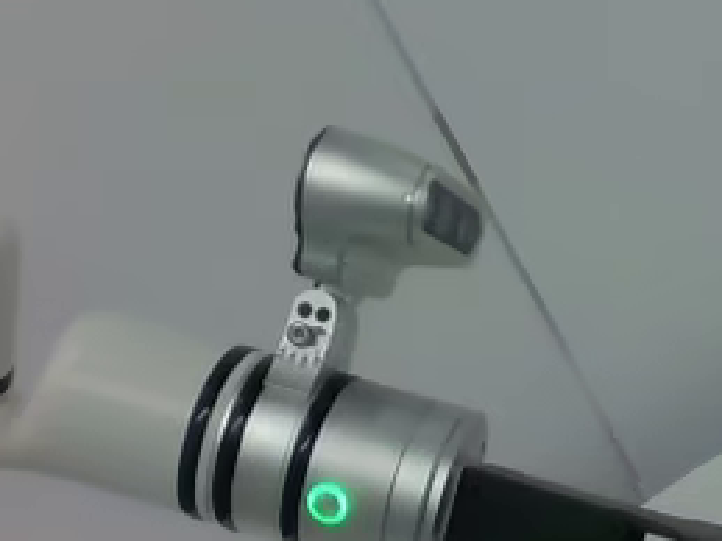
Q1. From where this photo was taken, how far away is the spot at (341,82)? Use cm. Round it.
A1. Depth: 90 centimetres.

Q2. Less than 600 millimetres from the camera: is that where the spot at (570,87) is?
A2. No.

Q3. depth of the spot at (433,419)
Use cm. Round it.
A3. It's 56 centimetres away.

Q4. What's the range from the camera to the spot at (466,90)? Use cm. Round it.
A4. Estimated at 91 centimetres.

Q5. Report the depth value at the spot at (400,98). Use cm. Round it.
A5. 91 centimetres from the camera.

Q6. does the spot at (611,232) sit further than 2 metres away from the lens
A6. No.

